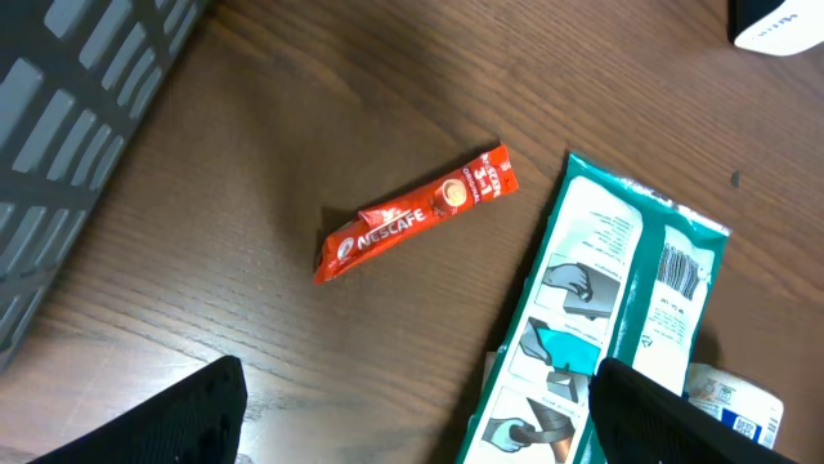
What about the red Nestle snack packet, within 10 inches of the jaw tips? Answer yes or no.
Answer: yes
